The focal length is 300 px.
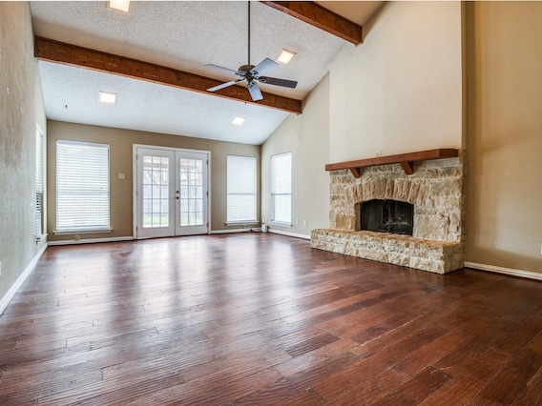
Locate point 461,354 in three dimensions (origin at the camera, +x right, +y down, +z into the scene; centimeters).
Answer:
(117, 93, 183)

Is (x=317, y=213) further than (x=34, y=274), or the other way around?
(x=317, y=213)

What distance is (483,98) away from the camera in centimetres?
388

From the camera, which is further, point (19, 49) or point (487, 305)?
point (19, 49)

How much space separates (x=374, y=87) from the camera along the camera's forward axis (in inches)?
197

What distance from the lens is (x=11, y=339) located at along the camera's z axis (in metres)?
2.06

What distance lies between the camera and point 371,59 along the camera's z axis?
504 centimetres

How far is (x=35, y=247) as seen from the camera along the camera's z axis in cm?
458

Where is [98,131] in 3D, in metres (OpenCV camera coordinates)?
(-3.80, -1.57, 6.68)

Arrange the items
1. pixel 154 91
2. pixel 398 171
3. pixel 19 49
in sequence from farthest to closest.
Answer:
1. pixel 154 91
2. pixel 398 171
3. pixel 19 49

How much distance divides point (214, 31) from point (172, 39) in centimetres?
66

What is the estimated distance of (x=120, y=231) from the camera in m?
6.91

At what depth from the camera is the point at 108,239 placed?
6.74m

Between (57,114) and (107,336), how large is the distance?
570 centimetres

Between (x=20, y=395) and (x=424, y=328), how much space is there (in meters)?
2.45

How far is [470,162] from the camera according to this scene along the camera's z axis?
4020mm

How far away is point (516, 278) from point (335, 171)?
124 inches

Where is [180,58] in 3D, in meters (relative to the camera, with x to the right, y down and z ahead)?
(-1.53, -2.46, 5.13)

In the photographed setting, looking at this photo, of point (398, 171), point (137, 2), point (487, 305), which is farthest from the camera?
point (398, 171)

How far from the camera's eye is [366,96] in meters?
5.12

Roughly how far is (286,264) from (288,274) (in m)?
0.59

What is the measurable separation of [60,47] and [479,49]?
587 centimetres

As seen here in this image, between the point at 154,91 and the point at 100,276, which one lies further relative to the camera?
the point at 154,91
